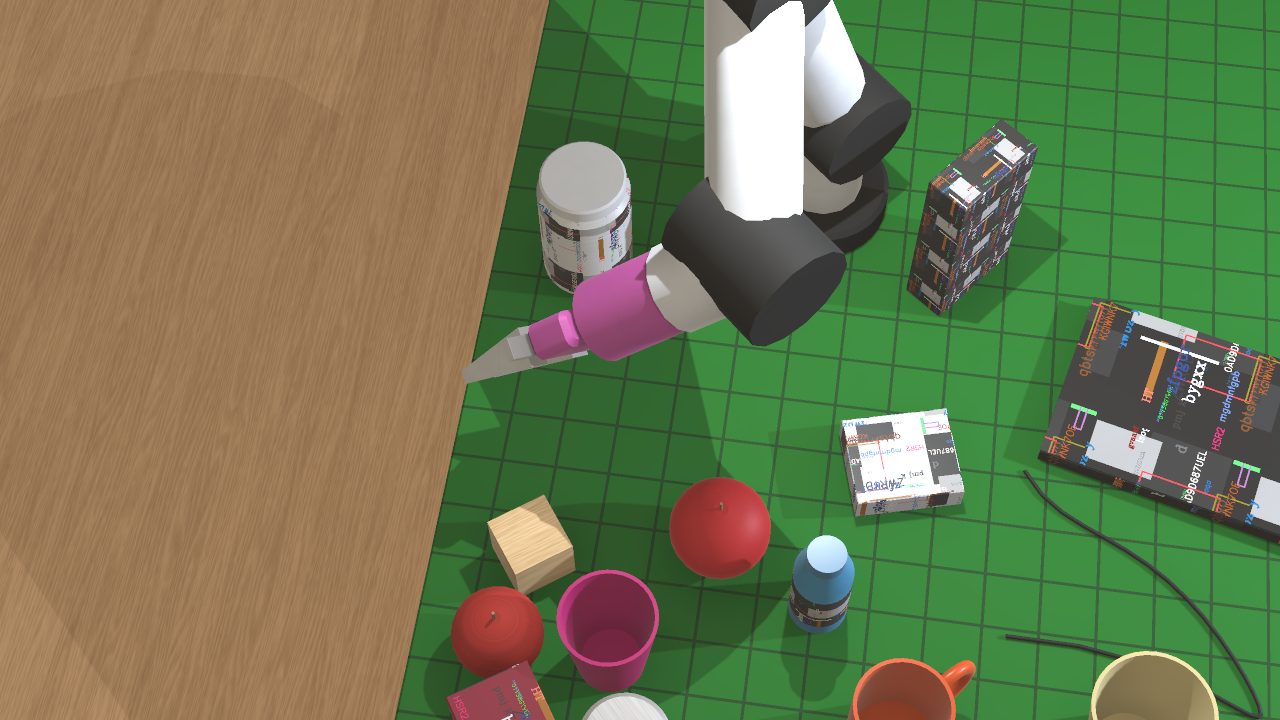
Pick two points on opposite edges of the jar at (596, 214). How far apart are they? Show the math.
True size ≈ 7.5 cm
Edge pixels: (539, 221), (630, 211)
Apparent size = √((630 − 539)² + (221 − 211)²) = 92 px
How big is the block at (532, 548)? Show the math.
True size ≈ 6.6 cm
Edge pixels: (513, 509), (550, 582)
Apparent size = √((550 − 513)² + (582 − 509)²) = 82 px
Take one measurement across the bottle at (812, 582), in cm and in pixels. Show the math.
True size ≈ 4.4 cm
Edge pixels: (792, 578), (850, 590)
Apparent size = √((850 − 792)² + (590 − 578)²) = 59 px
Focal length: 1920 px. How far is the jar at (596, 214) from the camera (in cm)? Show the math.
Distance from the camera = focal length × true size / apparent size = 1920 × 7.5 / 92 = 156.5 cm
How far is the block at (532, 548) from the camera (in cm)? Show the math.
Distance from the camera = focal length × true size / apparent size = 1920 × 6.6 / 82 = 154.5 cm
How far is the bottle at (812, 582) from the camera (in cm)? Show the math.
Distance from the camera = focal length × true size / apparent size = 1920 × 4.4 / 59 = 143.2 cm
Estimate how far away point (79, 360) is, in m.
2.59
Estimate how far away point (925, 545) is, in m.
1.54
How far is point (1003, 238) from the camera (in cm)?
162.0
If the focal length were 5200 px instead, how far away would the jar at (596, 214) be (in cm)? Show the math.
Distance from the camera = focal length × true size / apparent size = 5200 × 7.5 / 92 = 423.9 cm
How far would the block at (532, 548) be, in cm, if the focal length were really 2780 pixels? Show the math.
Distance from the camera = focal length × true size / apparent size = 2780 × 6.6 / 82 = 223.8 cm
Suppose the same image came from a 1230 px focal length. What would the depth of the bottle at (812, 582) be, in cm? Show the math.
Distance from the camera = focal length × true size / apparent size = 1230 × 4.4 / 59 = 91.7 cm
